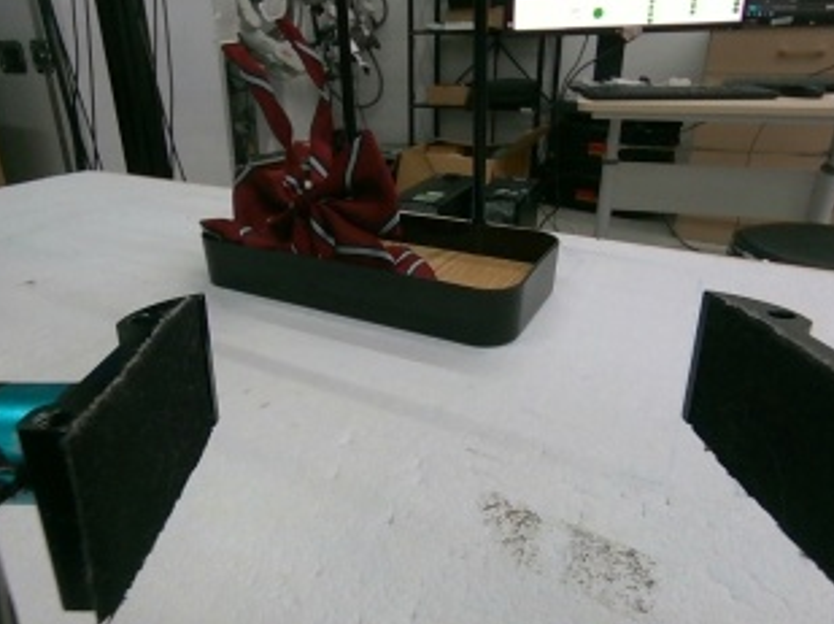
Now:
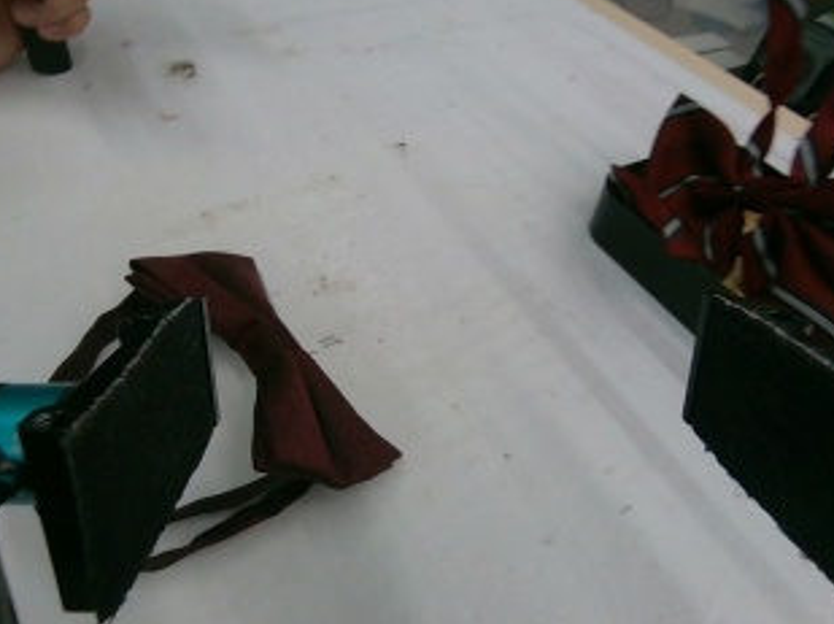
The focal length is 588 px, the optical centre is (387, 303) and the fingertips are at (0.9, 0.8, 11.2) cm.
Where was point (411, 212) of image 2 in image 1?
[43, 314]
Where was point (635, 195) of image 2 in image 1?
[226, 234]
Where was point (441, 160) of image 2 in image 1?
[71, 281]
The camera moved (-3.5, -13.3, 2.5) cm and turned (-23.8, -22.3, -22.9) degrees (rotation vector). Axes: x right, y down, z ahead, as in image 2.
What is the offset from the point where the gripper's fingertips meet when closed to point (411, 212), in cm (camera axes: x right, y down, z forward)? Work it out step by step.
Match in image 1: (43, 314)
Lens distortion: small
Without the rotation = (43, 314) rotated by (23.8, 22.3, 22.9) degrees = (350, -17)
Disparity in y = -17 − 212 = -229 px
Pixels from centre = -17 − 303 = -320 px
Depth = (focal length × move down − pixels from centre × move ahead) ÷ disparity = (588 × (-13.3) − (-320) × 2.5) ÷ (-229) = (-7820.4 − (-800)) ÷ (-229) = -7020.4 ÷ (-229) = 30.7 cm
Right of the camera = (x − centre x) × depth ÷ focal length = (411 − 387) × 30.7 ÷ 588 = 1.3 cm
Down from the camera = (y − centre y) × depth ÷ focal length = (212 − 303) × 30.7 ÷ 588 = -4.8 cm
From the fingertips = (right, down, depth) − fingertips = (1.3, -4.8, 30.7) − (0.9, 0.8, 11.2) = (0.4, -5.6, 19.5) cm
Between the fingers? no
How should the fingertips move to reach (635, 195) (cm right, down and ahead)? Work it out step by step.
Match in image 1: (226, 234)
Lens distortion: small
Without the rotation = (226, 234) rotated by (23.8, 22.3, 22.9) degrees = (549, -56)
Disparity in y = -56 − 195 = -251 px
Pixels from centre = -56 − 303 = -359 px
Depth = (focal length × move down − pixels from centre × move ahead) ÷ disparity = (588 × (-13.3) − (-359) × 2.5) ÷ (-251) = (-7820.4 − (-897.5)) ÷ (-251) = -6922.9 ÷ (-251) = 27.6 cm
Right of the camera = (x − centre x) × depth ÷ focal length = (635 − 387) × 27.6 ÷ 588 = 11.6 cm
Down from the camera = (y − centre y) × depth ÷ focal length = (195 − 303) × 27.6 ÷ 588 = -5.1 cm
From the fingertips = (right, down, depth) − fingertips = (11.6, -5.1, 27.6) − (0.9, 0.8, 11.2) = (10.7, -5.9, 16.4) cm
Between the fingers? no
